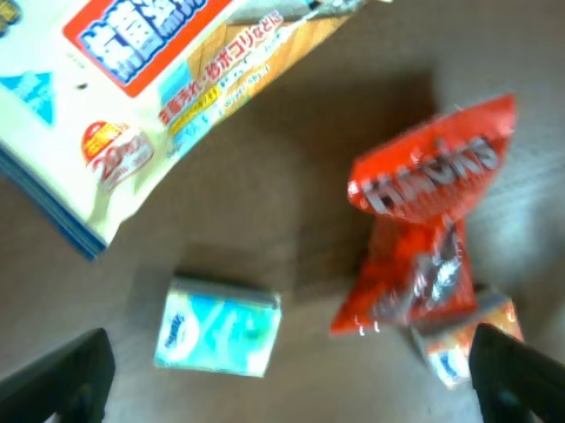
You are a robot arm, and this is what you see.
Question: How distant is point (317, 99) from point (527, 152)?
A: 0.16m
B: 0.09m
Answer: A

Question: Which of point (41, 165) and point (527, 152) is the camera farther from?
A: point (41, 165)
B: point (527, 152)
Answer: B

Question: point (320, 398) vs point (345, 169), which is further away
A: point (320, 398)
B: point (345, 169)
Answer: A

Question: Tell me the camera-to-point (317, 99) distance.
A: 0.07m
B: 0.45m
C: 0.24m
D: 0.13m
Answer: C

